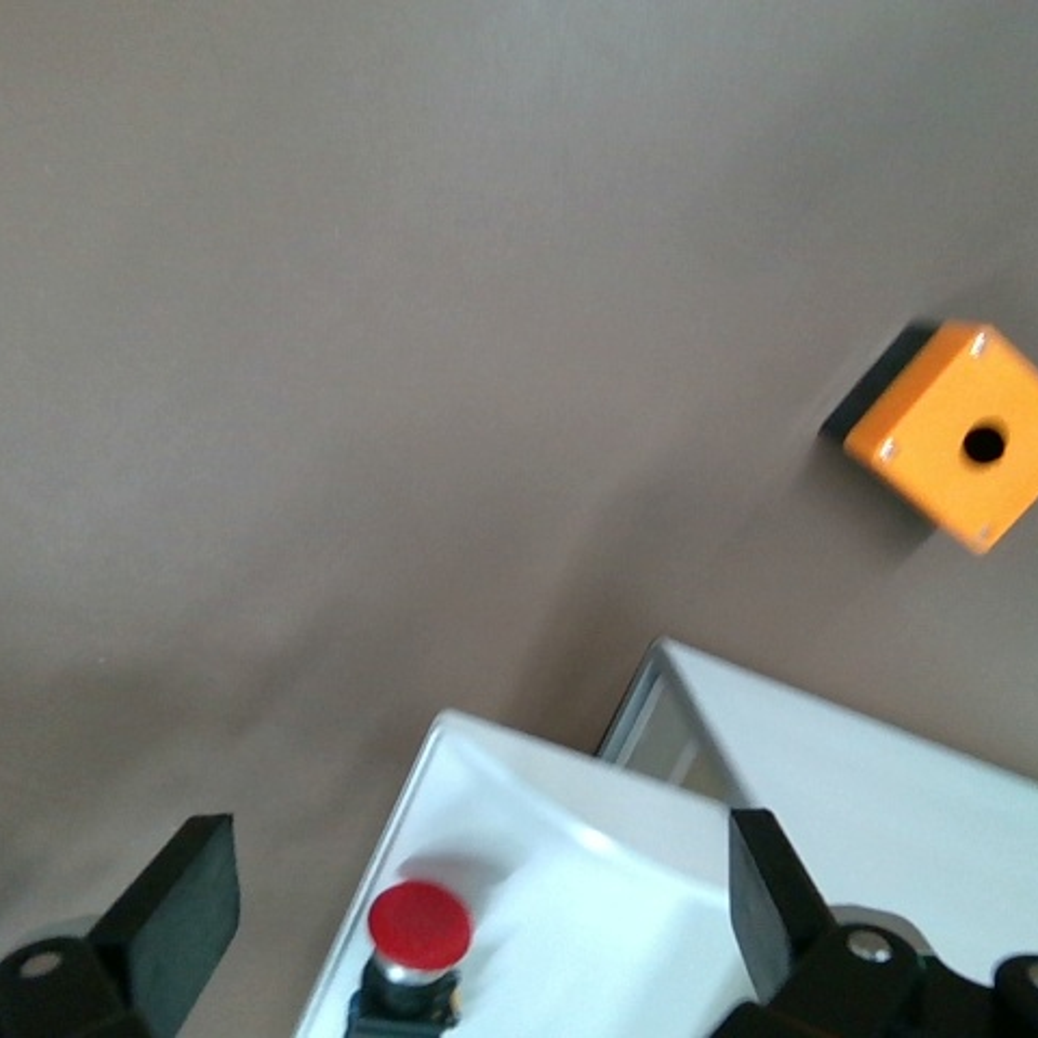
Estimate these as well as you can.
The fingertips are 27.1 cm off the tabletop.
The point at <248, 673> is 0.0 cm above the tabletop.
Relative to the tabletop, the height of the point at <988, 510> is 6.2 cm.
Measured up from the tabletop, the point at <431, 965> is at 18.3 cm.
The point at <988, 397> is 6.2 cm above the tabletop.
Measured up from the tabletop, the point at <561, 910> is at 15.2 cm.
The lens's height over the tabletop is 41.3 cm.
